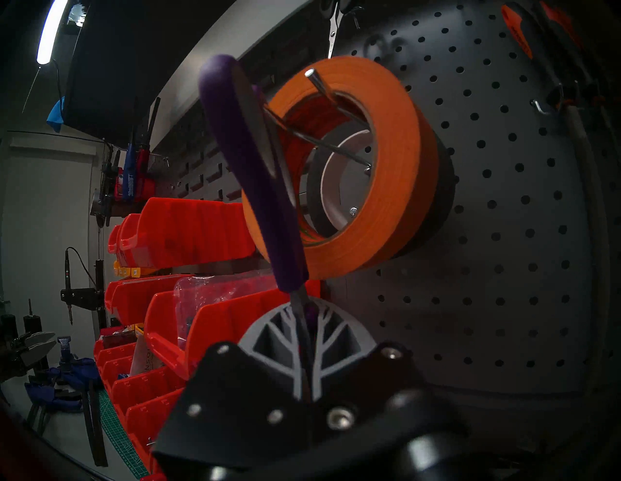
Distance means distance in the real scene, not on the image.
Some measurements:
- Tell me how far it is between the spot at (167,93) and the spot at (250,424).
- Around 52.7 in
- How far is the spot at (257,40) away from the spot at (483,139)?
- Around 25.7 in
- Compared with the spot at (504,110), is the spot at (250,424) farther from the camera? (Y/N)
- N
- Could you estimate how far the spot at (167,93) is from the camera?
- Around 38.6 in
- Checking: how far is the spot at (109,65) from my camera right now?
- Around 19.9 in
